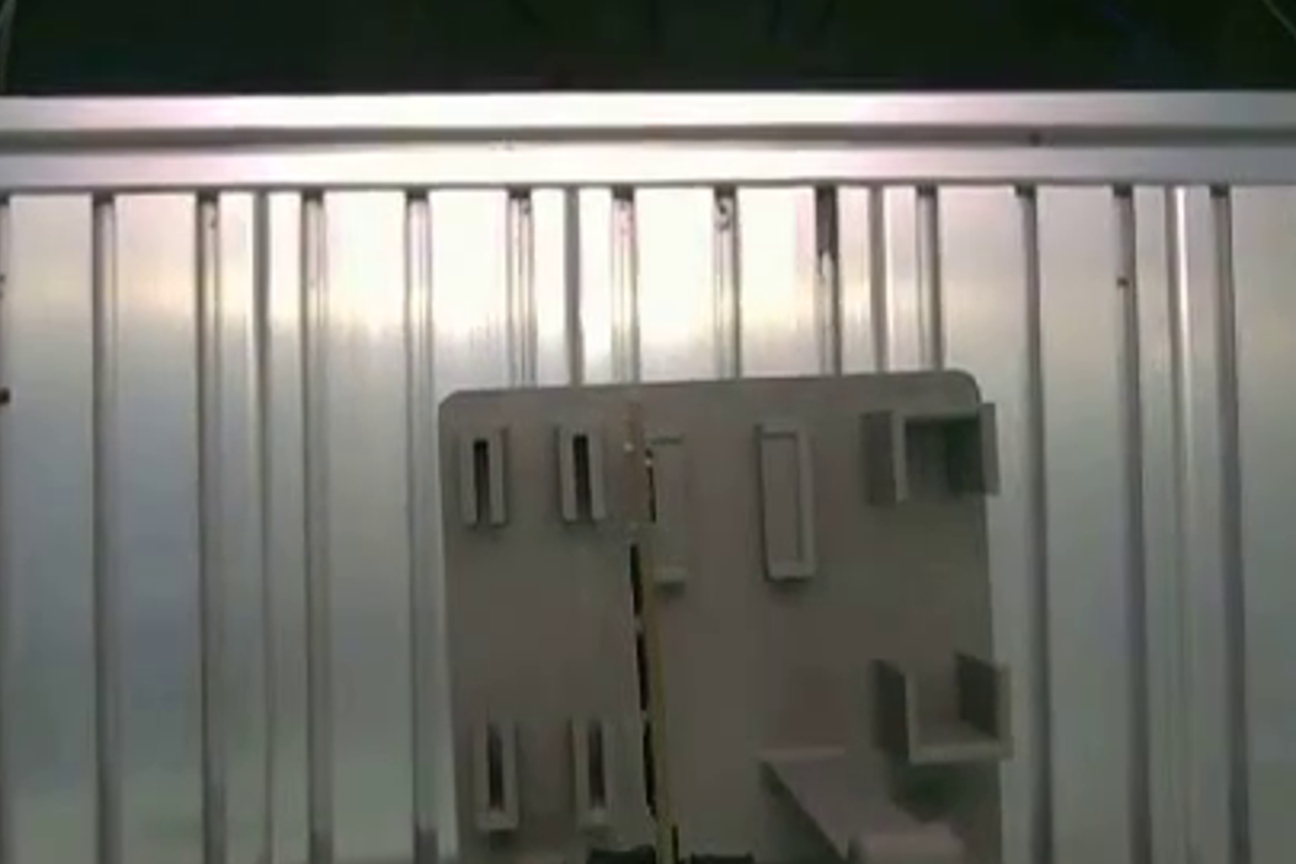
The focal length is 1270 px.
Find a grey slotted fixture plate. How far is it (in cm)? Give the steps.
Pixel: (836, 692)
Edges: (452, 681), (993, 659)
Size in the image = sqrt((993 - 452)^2 + (681 - 659)^2) = 541 px
Actual size: about 20.4 cm
Depth = focal length * actual size / size in the image = 1270 * 20.4 / 541 = 47.9 cm
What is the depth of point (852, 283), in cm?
49.4
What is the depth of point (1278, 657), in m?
0.494
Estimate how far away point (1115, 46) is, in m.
1.332
